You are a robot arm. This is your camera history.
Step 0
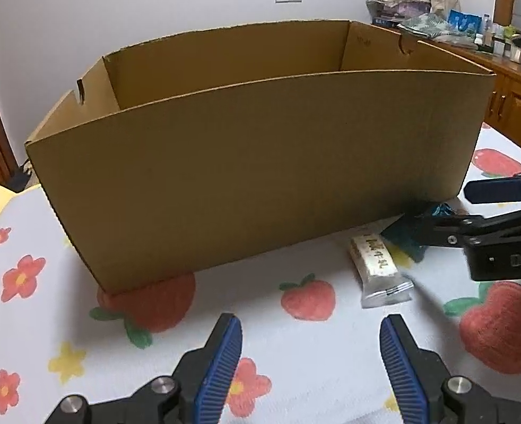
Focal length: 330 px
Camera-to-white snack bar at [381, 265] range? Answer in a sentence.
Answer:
From where the picture was taken, the white snack bar at [381, 265] is about 19.1 cm away.
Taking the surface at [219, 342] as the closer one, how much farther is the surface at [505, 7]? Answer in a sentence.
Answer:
With the surface at [219, 342] set to zero depth, the surface at [505, 7] sits at 108.0 cm.
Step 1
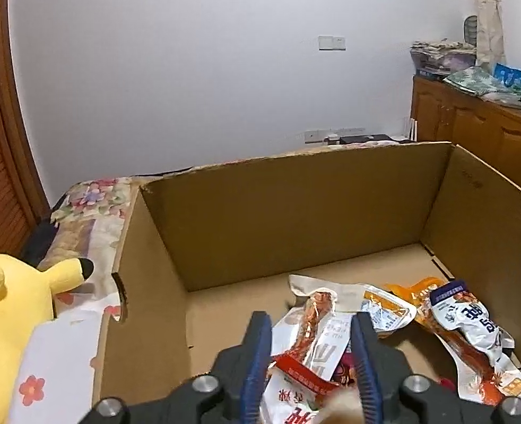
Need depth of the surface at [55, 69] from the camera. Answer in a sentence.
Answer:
From the viewpoint of this photo, the surface at [55, 69] is 152.1 cm away.
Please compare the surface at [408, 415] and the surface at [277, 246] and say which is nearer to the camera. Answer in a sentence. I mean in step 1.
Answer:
The nearer to the camera, of the surface at [408, 415] and the surface at [277, 246], is the surface at [408, 415].
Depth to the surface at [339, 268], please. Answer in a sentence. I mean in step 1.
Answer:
Measured from the camera, the surface at [339, 268] is 32.5 cm away.
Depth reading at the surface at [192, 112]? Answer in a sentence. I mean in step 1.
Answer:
In camera coordinates, the surface at [192, 112] has a depth of 184.5 cm.
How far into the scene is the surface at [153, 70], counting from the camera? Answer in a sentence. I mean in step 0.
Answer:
In camera coordinates, the surface at [153, 70] has a depth of 33.2 cm.
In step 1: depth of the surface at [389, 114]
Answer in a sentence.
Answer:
The surface at [389, 114] has a depth from the camera of 203.0 cm.
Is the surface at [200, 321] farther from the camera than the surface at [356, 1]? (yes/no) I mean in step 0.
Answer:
No.
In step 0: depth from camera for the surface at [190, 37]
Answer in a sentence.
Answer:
Relative to the camera, the surface at [190, 37] sits at a depth of 32.4 cm.
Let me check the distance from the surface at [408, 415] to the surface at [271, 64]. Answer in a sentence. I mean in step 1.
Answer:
From the surface at [408, 415] to the surface at [271, 64] it is 193.4 cm.
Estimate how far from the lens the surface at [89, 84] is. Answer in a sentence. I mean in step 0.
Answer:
The range from the camera to the surface at [89, 84] is 24.6 cm.
